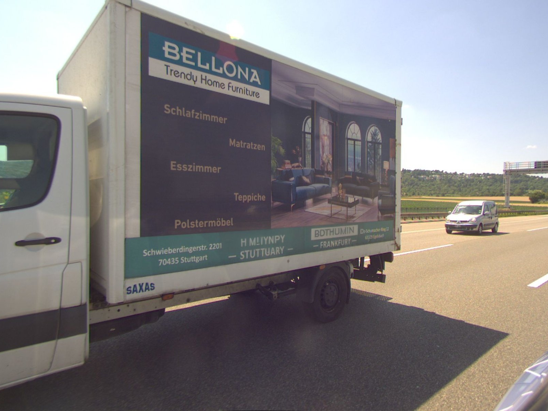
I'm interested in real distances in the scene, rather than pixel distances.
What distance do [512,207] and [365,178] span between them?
5960 cm

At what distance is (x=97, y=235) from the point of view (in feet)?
8.22

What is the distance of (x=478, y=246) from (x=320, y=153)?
10812 millimetres

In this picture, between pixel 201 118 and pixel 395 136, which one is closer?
pixel 201 118

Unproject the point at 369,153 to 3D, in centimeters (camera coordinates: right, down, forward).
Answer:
(130, -68, 469)

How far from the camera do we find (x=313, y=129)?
3.89 meters

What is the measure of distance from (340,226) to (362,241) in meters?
0.52

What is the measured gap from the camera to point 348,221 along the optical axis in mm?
4362

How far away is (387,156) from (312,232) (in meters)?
1.91

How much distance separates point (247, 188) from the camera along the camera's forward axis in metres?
3.29

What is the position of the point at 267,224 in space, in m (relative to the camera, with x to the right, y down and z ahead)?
(-0.07, 0.18, 3.45)

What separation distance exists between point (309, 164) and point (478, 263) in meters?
7.17

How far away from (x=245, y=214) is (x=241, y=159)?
0.50 meters

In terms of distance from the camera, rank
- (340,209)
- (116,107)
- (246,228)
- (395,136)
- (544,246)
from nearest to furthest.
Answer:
(116,107) < (246,228) < (340,209) < (395,136) < (544,246)

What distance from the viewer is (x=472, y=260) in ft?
30.1

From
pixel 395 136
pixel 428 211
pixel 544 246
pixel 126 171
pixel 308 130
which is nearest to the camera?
pixel 126 171

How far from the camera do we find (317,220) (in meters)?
3.97

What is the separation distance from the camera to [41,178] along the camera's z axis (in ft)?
7.31

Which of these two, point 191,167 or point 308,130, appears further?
point 308,130

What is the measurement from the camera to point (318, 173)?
3995 millimetres

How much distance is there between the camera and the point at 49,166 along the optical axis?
2301 millimetres

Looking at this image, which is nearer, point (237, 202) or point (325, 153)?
point (237, 202)

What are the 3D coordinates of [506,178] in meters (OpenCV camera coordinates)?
(35.66, -4.05, 53.30)
